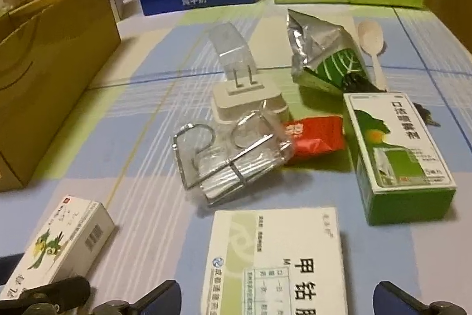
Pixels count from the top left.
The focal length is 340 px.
check: width of the red sachet < 60 mm? Write 1 for yes and 0 for no.
1
quick check: the spoon or the red sachet closer to cam? Tell me briefly.
Closer: the red sachet
What is the direct line distance between the red sachet at (317, 136) and the green box at (405, 179)? Answer in a sentence.
My estimate is 75 mm.
distance from camera to the green box at (405, 179)? Answer in a sentence.
Its depth is about 195 mm.
